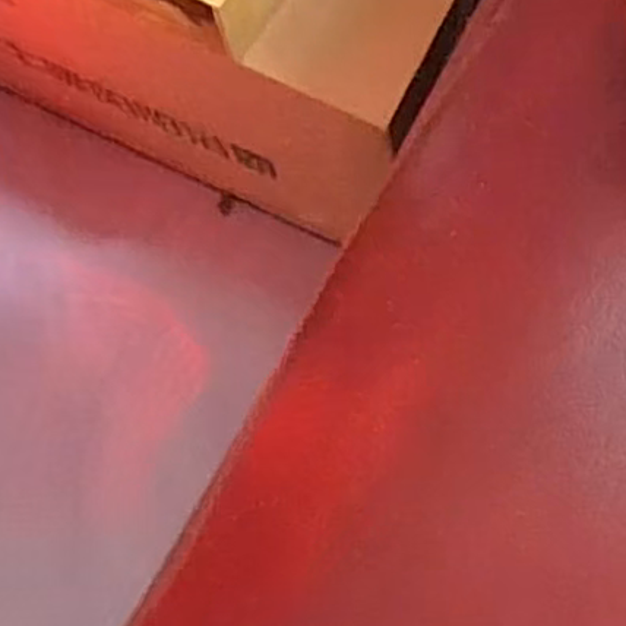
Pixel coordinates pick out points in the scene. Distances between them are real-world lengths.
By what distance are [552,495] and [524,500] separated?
0.014 meters

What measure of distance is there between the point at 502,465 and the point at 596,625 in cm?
9.0

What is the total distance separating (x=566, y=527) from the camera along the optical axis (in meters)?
0.408

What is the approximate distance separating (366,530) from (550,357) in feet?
0.423

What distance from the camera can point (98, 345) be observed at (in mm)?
1222

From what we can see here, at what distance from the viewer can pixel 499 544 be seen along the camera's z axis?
0.413 m

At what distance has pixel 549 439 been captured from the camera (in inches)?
16.80

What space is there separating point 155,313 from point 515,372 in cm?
81.0

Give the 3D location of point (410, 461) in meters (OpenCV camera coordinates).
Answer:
(0.050, 0.076, 0.448)

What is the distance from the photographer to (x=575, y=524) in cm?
40.8

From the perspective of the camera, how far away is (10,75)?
1.062 meters

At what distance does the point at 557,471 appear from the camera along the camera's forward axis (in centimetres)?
41.9

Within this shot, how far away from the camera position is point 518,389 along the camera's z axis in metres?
0.444

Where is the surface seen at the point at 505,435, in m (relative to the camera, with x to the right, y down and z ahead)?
(0.097, 0.061, 0.434)

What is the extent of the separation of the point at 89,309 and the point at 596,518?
2.992 feet

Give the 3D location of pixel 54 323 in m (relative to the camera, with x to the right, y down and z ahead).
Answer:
(-0.318, 0.022, 1.212)

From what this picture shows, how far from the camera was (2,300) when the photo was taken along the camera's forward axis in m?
1.192

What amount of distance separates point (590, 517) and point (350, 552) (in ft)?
0.396
